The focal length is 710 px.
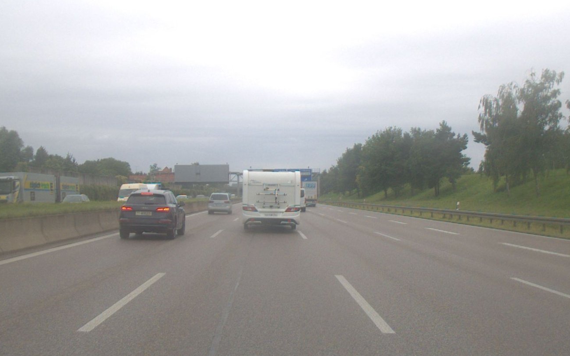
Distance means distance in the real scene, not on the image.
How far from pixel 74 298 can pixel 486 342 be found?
5947mm

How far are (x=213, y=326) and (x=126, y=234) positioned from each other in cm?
1468

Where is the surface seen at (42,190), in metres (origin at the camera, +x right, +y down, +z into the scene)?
(-19.83, 1.01, 57.67)

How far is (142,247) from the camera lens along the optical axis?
817 inches

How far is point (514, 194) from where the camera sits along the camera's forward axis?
7412 cm

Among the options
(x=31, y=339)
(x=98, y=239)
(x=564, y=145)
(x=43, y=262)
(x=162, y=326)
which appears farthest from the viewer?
(x=564, y=145)

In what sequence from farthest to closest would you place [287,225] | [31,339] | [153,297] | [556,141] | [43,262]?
1. [556,141]
2. [287,225]
3. [43,262]
4. [153,297]
5. [31,339]

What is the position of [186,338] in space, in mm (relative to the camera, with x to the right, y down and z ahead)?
(-1063, 1654, 7596)

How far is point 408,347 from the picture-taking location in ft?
23.9

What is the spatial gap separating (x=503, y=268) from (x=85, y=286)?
30.3ft

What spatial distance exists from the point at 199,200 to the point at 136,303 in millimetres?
59175

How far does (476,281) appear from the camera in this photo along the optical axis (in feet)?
43.8

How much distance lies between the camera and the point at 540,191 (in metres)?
65.9

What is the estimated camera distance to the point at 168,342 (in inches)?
292

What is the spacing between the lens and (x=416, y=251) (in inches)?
808

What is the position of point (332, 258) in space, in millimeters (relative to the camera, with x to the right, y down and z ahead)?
(1211, 1941, 17792)

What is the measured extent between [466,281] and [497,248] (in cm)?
983

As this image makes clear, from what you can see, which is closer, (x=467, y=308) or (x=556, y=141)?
(x=467, y=308)

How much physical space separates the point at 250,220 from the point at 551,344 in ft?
69.0

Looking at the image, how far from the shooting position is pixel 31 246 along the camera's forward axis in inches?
744

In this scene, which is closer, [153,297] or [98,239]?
[153,297]

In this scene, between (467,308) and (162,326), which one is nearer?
(162,326)

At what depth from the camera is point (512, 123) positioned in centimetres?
6661
